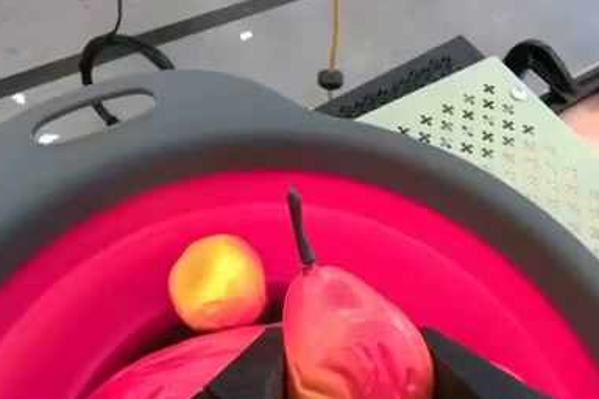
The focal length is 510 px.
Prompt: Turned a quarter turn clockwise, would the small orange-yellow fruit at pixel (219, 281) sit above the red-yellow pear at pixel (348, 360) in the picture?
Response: yes

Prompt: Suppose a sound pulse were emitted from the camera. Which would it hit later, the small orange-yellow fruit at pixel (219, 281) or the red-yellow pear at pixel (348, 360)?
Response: the small orange-yellow fruit

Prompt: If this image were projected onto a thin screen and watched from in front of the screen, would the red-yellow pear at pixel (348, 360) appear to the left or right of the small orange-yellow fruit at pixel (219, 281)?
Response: right

